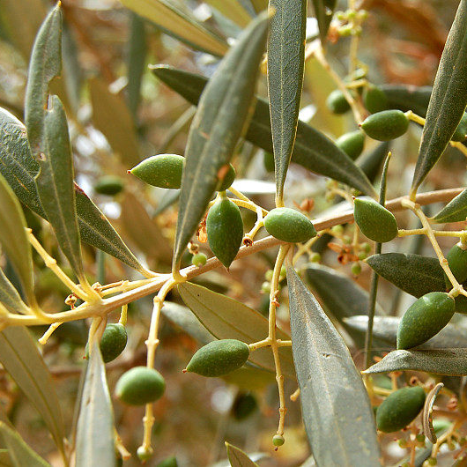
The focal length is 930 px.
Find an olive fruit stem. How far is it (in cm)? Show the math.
Pixel: (274, 332)
Endpoints: (279, 248), (279, 434)
Apparent span = 434 - 248 = 186 px
Real span ≈ 4.2 cm
Depth = focal length × real span / apparent span = 930 × 4.2 / 186 = 21.0 cm
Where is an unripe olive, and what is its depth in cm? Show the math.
Pixel: (225, 230)
Endpoints: (223, 196), (226, 267)
Apparent span = √((226 - 223)² + (267 - 196)²) = 71 px
Real span ≈ 1.5 cm
Depth = focal length × real span / apparent span = 930 × 1.5 / 71 = 19.6 cm
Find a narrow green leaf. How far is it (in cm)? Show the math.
Pixel: (218, 128)
Endpoints: (172, 265), (262, 15)
Apparent span = √((262 - 172)² + (265 - 15)²) = 266 px
Real span ≈ 5.0 cm
Depth = focal length × real span / apparent span = 930 × 5.0 / 266 = 17.5 cm
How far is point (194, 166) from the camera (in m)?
0.182
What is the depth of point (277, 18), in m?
0.216
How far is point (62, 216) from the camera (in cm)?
20.0
